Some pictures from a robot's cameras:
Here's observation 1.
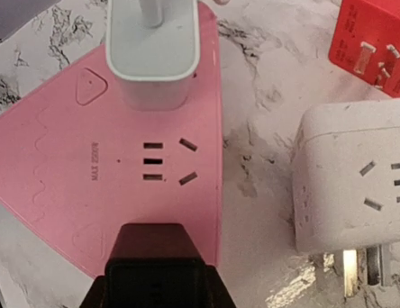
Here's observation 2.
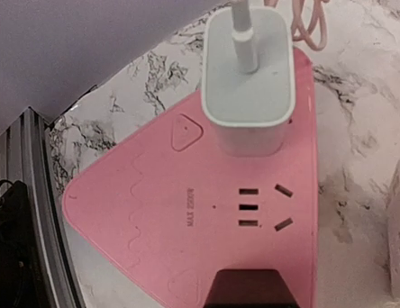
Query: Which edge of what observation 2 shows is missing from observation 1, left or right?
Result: left
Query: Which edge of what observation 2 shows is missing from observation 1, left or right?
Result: left
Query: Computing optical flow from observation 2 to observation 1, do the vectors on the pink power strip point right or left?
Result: left
